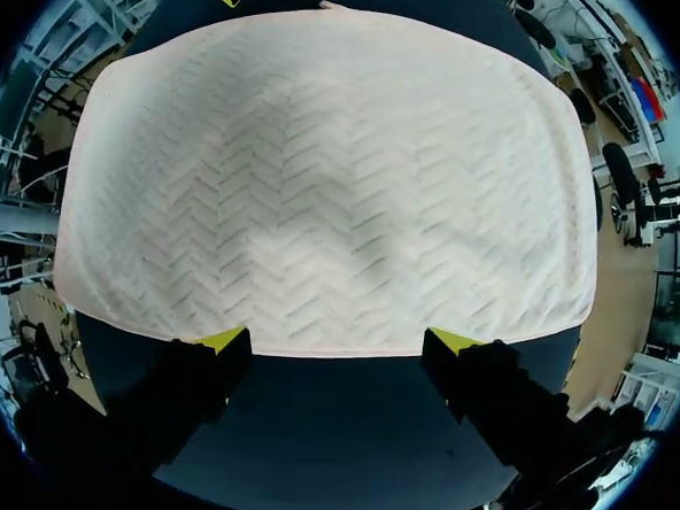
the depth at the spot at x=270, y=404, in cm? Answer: 17.7 cm
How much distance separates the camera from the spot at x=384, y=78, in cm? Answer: 17.0 cm
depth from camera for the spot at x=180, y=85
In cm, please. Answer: 16.6 cm
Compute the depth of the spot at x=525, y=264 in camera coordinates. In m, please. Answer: 0.177 m
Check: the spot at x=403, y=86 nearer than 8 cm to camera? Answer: no
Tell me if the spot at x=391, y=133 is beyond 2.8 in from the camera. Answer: yes
